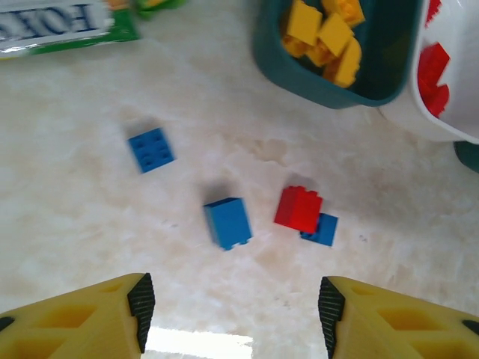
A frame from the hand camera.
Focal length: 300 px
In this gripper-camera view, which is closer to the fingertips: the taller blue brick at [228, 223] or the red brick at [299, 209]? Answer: the taller blue brick
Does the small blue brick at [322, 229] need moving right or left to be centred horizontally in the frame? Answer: left
